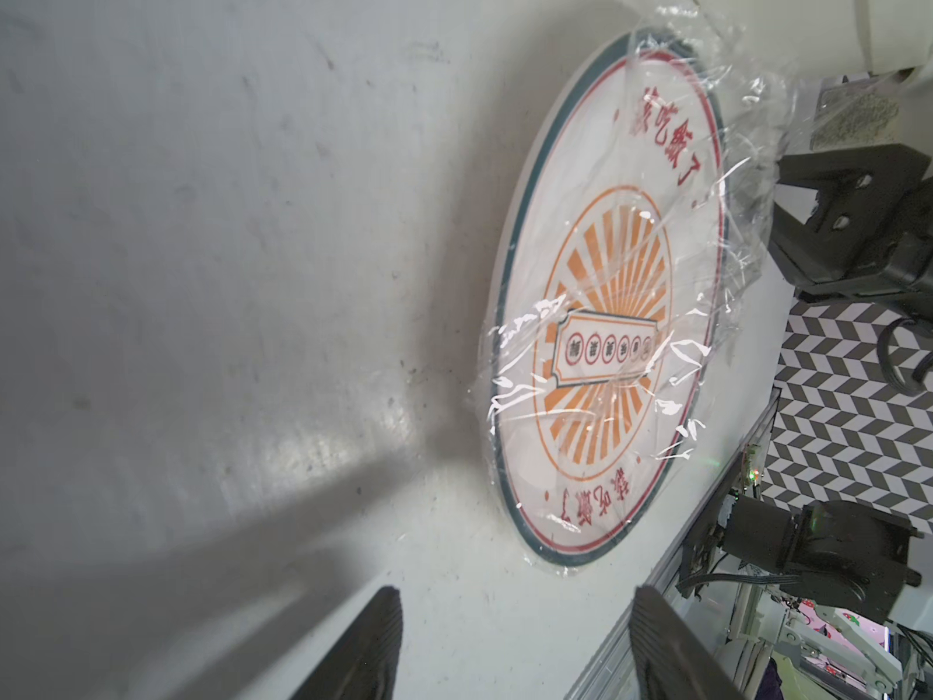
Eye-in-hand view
tcp to the plastic wrap at (747, 181) along the approach axis, how far
0.148 meters

Left of the end effector or right of it, where's the plastic wrap at (747, 181)?
right

Per the end effector's camera, does it need to go up or down to point at the plastic wrap at (747, 181)?
up

